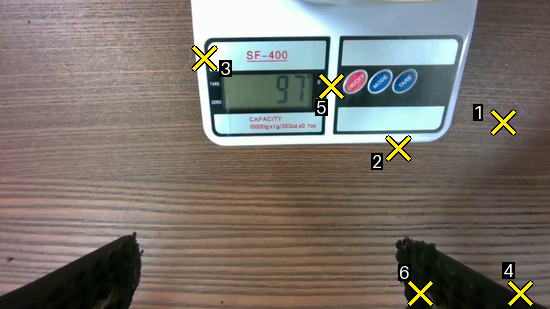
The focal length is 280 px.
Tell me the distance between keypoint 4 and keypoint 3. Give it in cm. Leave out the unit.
29.9
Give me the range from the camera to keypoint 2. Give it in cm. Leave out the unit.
19.1
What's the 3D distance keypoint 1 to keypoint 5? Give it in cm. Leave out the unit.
12.6
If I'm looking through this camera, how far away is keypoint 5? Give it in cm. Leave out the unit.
16.0
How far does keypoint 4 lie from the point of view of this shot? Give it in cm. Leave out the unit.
22.5
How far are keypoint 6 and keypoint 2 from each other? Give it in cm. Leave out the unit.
12.0
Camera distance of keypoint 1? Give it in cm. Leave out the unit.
18.7
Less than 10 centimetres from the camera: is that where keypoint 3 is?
Nope
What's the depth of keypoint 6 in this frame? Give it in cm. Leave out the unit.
8.8
